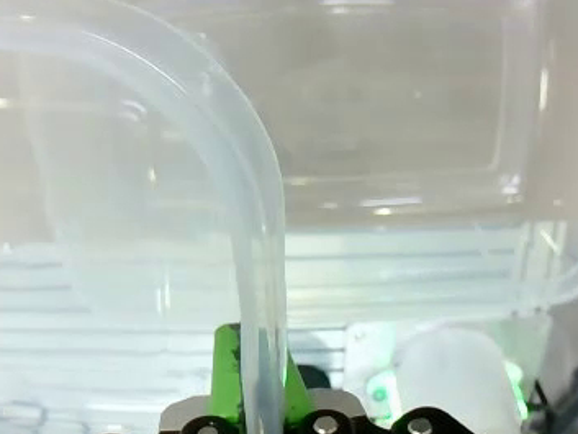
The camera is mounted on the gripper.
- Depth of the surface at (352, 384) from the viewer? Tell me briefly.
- The surface at (352, 384) has a depth from the camera of 66.7 centimetres.
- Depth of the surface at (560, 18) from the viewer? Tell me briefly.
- The surface at (560, 18) has a depth from the camera of 36.0 centimetres.
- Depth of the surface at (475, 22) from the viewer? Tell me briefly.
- The surface at (475, 22) has a depth from the camera of 36.1 centimetres.
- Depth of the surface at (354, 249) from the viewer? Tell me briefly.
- The surface at (354, 249) has a depth from the camera of 42.2 centimetres.
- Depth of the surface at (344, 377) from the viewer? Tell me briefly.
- The surface at (344, 377) has a depth from the camera of 66.8 centimetres.
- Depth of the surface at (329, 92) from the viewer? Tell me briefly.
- The surface at (329, 92) has a depth from the camera of 38.1 centimetres.
